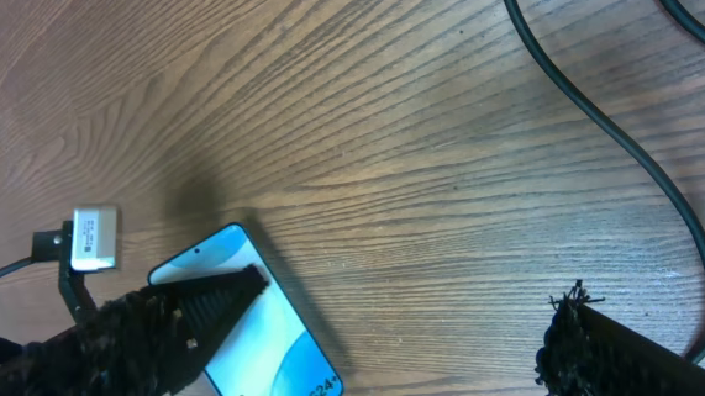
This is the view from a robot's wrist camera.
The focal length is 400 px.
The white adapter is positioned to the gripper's left.
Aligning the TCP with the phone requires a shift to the left.
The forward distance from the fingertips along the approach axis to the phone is 0.131 m.
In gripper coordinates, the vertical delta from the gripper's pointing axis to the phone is 0.172 m down.
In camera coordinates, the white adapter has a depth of 0.243 m.
